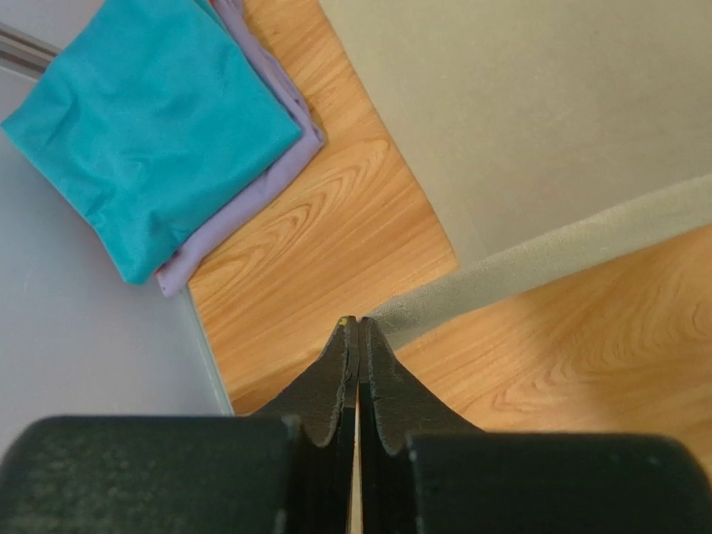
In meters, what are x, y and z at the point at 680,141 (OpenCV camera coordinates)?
(0.187, -0.072, 0.273)

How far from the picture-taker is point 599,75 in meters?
0.30

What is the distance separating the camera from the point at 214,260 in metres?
0.46

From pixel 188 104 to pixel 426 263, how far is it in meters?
0.24

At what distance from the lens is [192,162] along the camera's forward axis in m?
0.40

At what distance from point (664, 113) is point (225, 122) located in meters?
0.31

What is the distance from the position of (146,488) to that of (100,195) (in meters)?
0.47

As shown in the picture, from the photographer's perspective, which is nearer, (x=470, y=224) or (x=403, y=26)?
(x=470, y=224)

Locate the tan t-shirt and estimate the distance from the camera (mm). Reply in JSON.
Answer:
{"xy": [571, 100], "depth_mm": 305}

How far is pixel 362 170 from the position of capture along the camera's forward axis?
0.38 meters

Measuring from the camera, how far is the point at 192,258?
1.463ft

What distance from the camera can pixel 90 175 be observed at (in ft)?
1.42

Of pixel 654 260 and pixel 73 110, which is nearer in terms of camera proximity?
pixel 654 260

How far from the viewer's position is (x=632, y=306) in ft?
0.94

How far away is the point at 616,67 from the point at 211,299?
14.68 inches

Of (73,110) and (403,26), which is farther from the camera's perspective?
(73,110)

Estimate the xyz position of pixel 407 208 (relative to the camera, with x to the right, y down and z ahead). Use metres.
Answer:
(0.039, -0.044, 0.363)

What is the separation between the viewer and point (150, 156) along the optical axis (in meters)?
0.41
